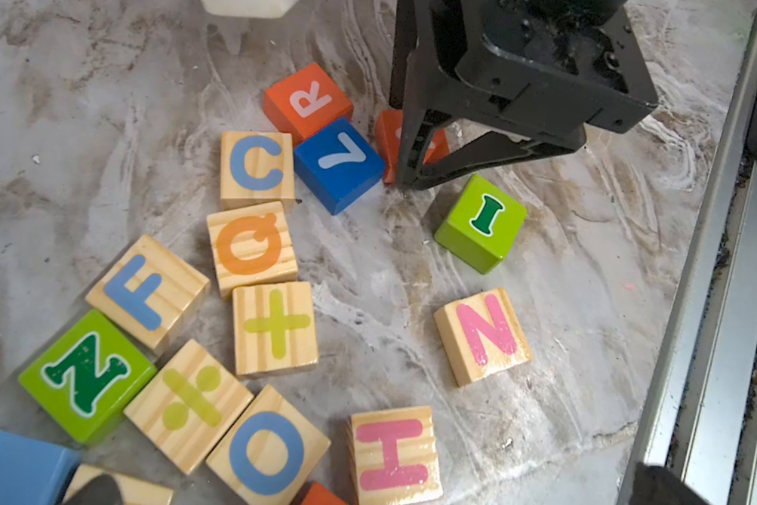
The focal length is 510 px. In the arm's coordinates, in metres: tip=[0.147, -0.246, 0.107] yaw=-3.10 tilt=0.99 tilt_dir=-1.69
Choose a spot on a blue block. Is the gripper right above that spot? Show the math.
Blue block: pixel (7, 481)
Going straight down, the gripper lands at: (326, 501)
Gap right in the picture: about -0.095 m
Gap up in the picture: about 0.005 m
Picture right, in the arm's axes = (cos(yaw), sin(yaw)) = (cos(-3.10), sin(-3.10)) = (-0.999, -0.042)
Picture up, in the arm's axes = (-sin(yaw), cos(yaw)) = (0.042, -0.999)
Move = gap right * picture right + gap up * picture up = -0.095 * (-0.999, -0.042) + 0.005 * (0.042, -0.999) = (0.095, -0.001) m
New position = tip + move = (0.147, -0.246) + (0.095, -0.001) = (0.242, -0.247) m
Length of the move = sqrt(0.095^2 + (-0.001)^2) = 0.095 m
Lined up (within 0.02 m)? 0.095 >= 0.02, so no
